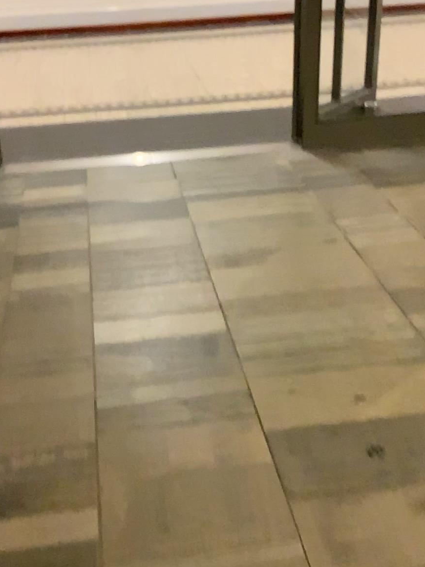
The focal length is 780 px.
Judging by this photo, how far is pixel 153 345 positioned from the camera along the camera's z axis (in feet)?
8.52

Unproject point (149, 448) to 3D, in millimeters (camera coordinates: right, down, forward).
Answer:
(-169, 443, 2137)

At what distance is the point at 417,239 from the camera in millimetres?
3258

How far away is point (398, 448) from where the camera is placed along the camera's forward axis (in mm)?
2120

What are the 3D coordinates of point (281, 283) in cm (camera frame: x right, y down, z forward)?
(26, 0, 296)

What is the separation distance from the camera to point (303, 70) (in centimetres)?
434

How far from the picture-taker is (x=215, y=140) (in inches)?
176

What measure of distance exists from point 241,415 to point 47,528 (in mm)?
639

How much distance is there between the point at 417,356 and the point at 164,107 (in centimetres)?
292

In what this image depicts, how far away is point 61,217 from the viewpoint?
358 centimetres

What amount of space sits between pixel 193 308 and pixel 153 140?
192 centimetres

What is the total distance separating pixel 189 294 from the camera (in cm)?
291

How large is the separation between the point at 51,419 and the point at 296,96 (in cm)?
270

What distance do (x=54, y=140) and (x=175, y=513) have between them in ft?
9.93

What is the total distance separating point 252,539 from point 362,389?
26.9 inches

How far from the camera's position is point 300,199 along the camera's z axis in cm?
369

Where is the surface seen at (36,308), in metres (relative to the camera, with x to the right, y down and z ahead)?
(-0.64, 0.09, 2.83)

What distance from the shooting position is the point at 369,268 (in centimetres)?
304
